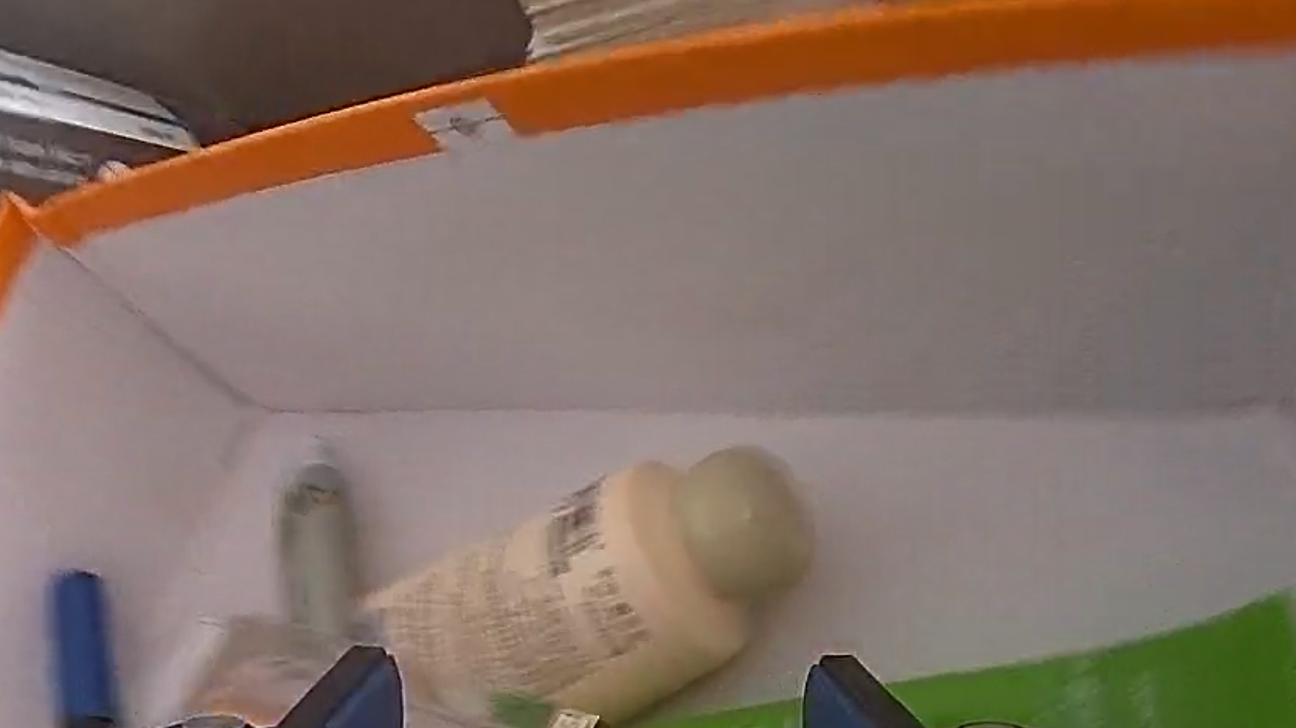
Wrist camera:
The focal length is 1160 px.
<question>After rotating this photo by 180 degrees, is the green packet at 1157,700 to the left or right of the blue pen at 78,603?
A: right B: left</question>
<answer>B</answer>
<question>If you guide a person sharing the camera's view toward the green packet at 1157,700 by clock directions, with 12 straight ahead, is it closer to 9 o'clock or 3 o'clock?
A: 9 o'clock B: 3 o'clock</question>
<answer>B</answer>
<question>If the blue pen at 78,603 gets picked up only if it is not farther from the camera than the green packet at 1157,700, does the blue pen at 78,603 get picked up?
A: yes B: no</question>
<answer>B</answer>
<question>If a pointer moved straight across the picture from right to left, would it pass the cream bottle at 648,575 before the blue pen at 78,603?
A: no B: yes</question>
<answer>B</answer>
